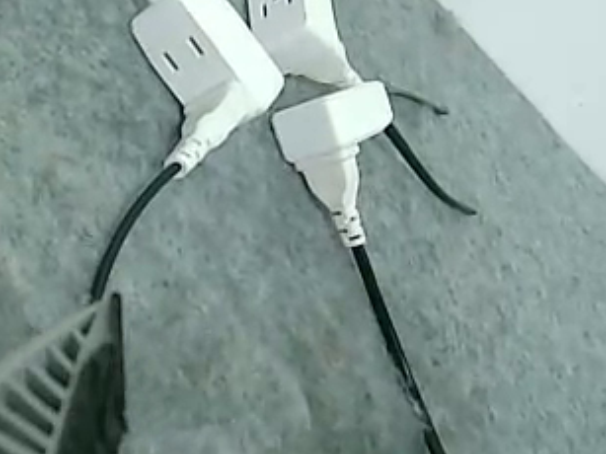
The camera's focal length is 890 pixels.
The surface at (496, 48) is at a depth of 59.7 centimeters.
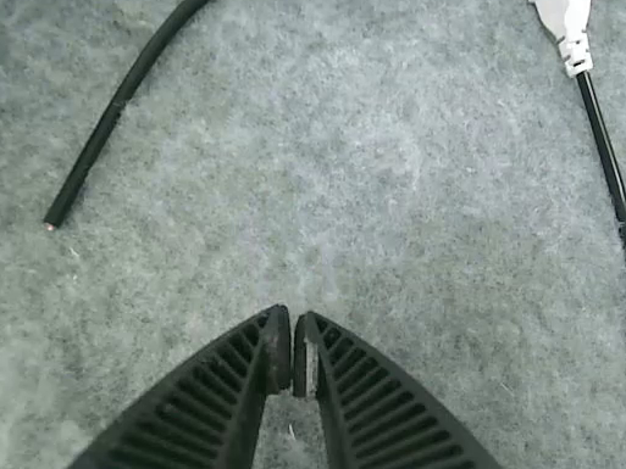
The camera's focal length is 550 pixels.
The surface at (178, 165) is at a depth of 16.0 centimeters.
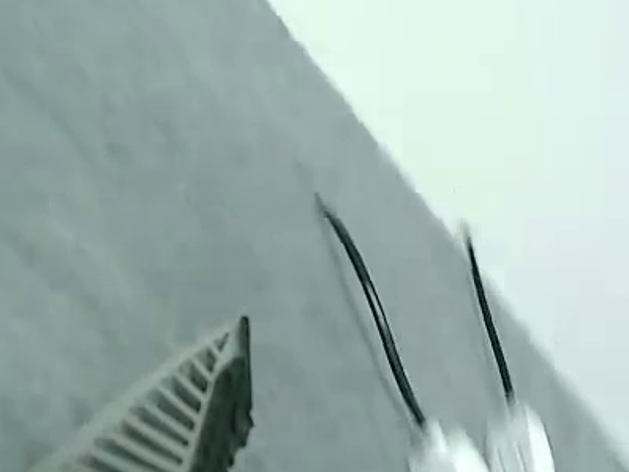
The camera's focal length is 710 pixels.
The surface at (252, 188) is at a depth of 33.6 centimeters.
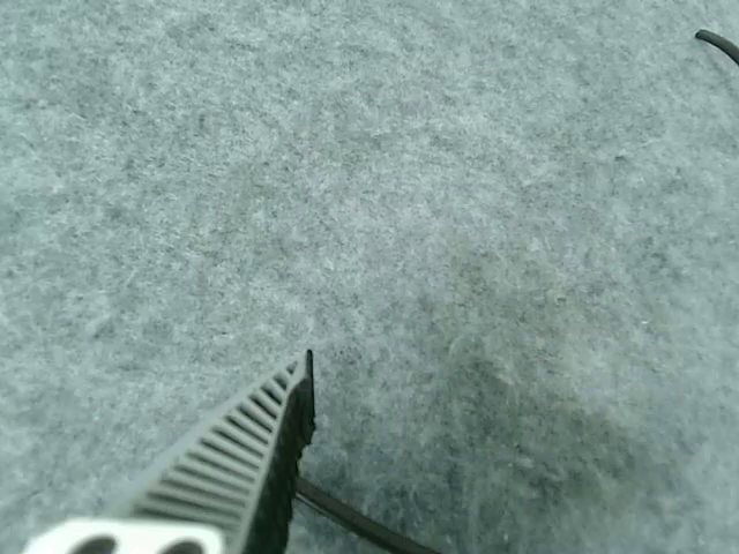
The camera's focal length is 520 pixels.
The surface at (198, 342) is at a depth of 15.6 centimeters.
